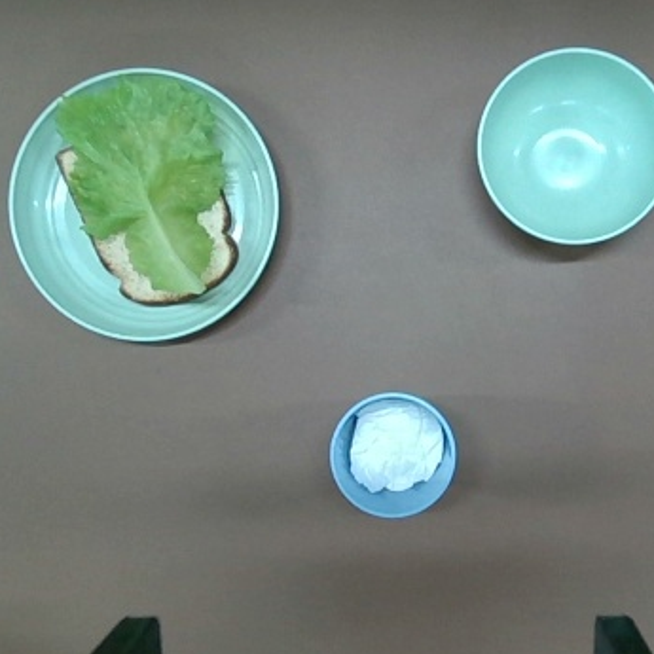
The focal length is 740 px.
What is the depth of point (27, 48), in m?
0.56
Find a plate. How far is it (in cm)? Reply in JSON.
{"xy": [65, 270], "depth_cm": 54.9}
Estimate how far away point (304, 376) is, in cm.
56.4
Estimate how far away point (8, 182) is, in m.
0.56
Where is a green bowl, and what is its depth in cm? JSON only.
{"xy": [575, 143], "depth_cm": 54.2}
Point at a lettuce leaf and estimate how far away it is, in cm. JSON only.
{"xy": [148, 175], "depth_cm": 52.5}
